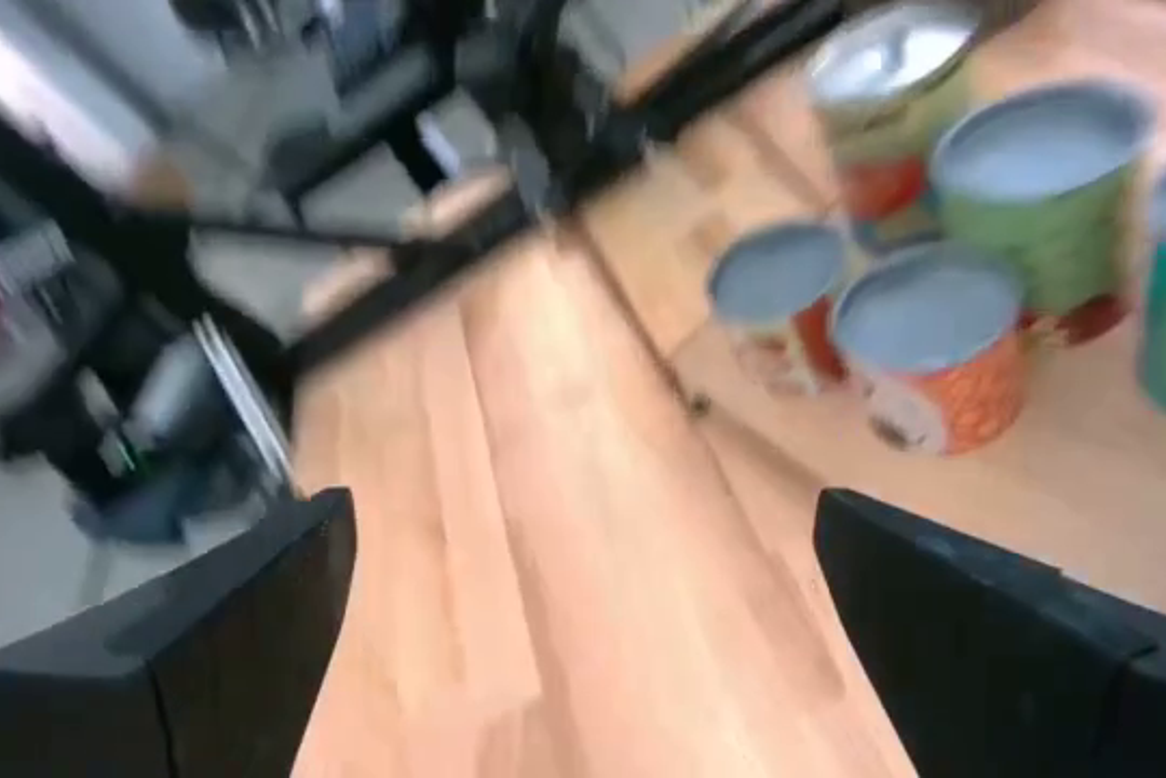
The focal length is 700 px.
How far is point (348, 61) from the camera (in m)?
1.088
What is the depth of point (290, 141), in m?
1.030
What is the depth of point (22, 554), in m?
2.546
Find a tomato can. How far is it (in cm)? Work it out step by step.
Location: (778, 277)
Edge pixels: (777, 225), (777, 394)
Size in pixels = 394 - 225 = 169 px
True size ~ 8.3 cm
Distance from the camera = focal length * true size / size in pixels = 700 * 8.3 / 169 = 34.4 cm
